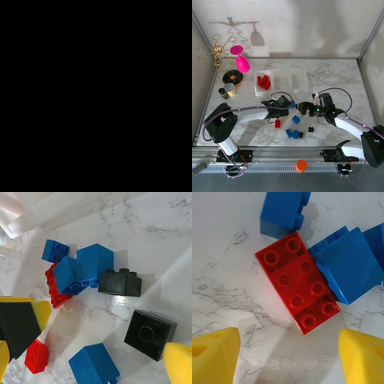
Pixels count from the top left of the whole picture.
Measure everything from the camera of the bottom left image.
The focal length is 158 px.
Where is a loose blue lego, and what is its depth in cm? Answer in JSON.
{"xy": [93, 364], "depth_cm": 15.3}
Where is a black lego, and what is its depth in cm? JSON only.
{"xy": [150, 334], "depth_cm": 12.9}
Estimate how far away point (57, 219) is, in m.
0.28
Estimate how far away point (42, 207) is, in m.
0.24
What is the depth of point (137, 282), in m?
0.15
